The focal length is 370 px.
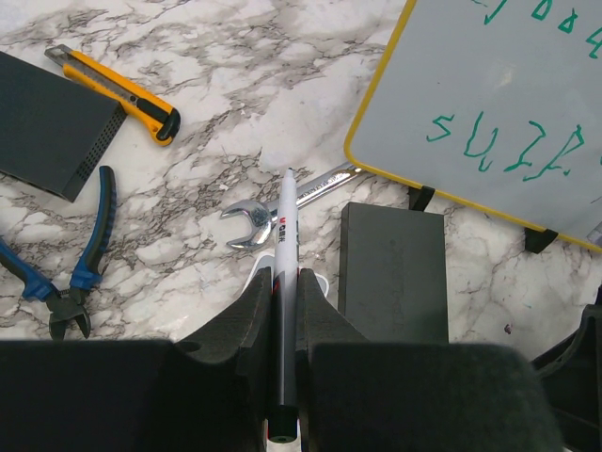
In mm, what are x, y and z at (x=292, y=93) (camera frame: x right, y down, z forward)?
(-13, -149, 402)

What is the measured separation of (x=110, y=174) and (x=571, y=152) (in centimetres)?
40.6

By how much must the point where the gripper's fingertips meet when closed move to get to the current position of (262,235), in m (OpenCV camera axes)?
(-0.032, -0.014, 0.197)

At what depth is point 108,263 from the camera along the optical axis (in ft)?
1.052

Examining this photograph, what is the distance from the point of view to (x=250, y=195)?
0.362 meters

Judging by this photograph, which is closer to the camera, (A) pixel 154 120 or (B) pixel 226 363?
(B) pixel 226 363

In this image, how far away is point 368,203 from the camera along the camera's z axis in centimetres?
38.3

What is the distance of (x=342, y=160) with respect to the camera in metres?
0.392

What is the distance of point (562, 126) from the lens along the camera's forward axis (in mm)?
302

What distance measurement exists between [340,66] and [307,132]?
99mm

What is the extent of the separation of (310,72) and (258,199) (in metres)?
0.165

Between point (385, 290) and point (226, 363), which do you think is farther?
point (385, 290)

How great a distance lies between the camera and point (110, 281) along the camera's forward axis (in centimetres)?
31.7

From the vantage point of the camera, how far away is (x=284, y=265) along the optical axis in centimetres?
14.4

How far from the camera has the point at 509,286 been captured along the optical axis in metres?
0.389

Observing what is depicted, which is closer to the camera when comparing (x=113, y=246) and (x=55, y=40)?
(x=113, y=246)

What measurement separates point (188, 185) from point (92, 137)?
0.297ft

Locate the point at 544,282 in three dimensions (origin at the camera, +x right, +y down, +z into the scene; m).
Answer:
(0.261, 0.057, 0.398)

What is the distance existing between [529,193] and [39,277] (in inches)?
17.43

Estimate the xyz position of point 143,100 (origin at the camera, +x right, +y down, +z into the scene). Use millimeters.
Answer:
(-153, -124, 348)

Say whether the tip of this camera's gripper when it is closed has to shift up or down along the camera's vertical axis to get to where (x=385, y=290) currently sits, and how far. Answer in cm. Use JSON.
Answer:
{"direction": "down", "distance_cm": 3.5}

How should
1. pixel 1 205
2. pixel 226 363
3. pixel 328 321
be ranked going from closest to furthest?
pixel 226 363 → pixel 328 321 → pixel 1 205

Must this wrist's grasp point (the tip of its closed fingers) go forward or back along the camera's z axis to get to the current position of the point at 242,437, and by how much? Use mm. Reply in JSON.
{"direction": "back", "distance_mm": 81}

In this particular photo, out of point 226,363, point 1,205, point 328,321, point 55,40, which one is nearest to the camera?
point 226,363

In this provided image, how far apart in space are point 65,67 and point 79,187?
0.121 m

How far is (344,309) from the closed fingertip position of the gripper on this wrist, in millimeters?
188

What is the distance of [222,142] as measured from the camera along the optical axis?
1.219ft
